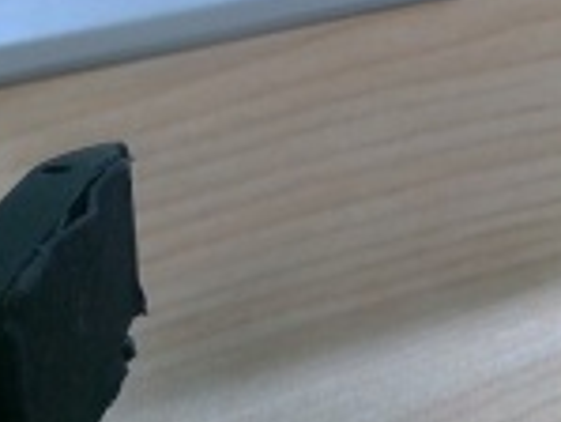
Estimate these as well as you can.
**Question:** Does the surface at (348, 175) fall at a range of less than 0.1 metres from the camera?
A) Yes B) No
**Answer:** B)

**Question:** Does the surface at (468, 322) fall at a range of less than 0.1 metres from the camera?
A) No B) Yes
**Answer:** A)

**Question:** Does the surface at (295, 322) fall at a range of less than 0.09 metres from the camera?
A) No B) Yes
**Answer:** A)

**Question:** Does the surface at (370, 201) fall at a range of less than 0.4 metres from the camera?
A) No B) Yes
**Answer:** B)

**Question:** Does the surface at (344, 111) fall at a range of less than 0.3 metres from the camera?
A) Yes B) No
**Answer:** A)

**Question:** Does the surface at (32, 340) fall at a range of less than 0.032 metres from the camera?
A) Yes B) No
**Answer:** B)

